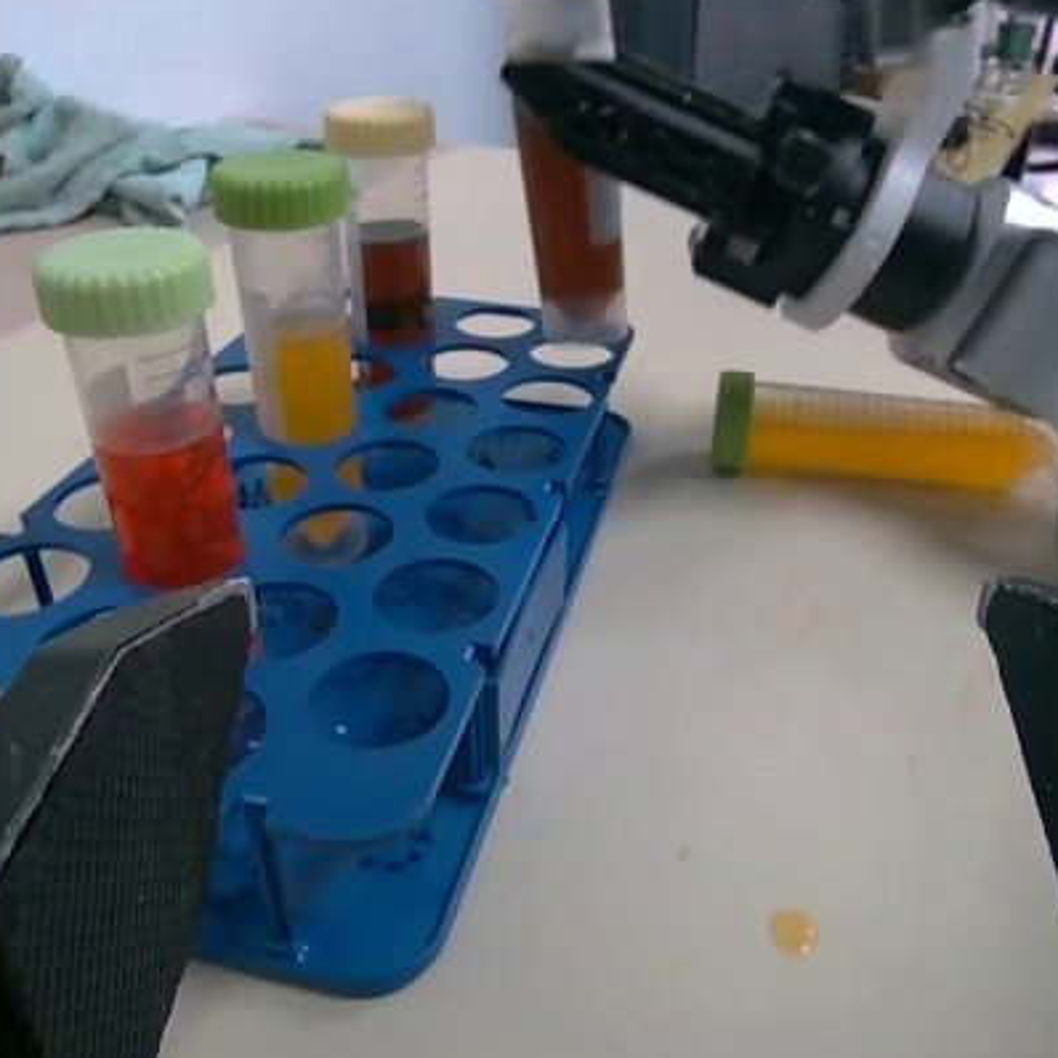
If I want a cropped picture showing the green cap located at (105, 283) without the green-capped yellow tube, should I cut from the right or left side? right
If a background remover erased everything farther away than the nearer of the green-capped yellow tube and the green cap located at (105, 283), would the green-capped yellow tube be erased? yes
In standard image coordinates, is the x value of the green-capped yellow tube greater than half the image width? yes
If the left half of the photo were blacked out, could you still see the green cap located at (105, 283)? no
If both were the same real size, which would look smaller in the photo: the green cap located at (105, 283) or the green-capped yellow tube? the green-capped yellow tube
